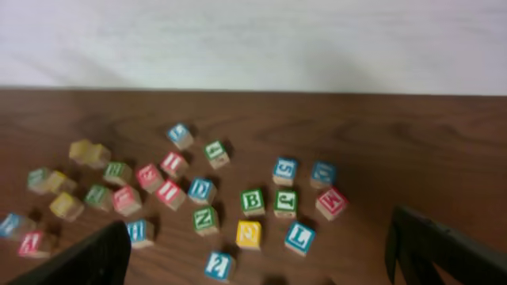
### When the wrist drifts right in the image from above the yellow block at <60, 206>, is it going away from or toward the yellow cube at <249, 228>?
toward

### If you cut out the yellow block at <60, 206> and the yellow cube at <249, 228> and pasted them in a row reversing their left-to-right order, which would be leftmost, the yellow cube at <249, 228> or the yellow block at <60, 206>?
the yellow cube

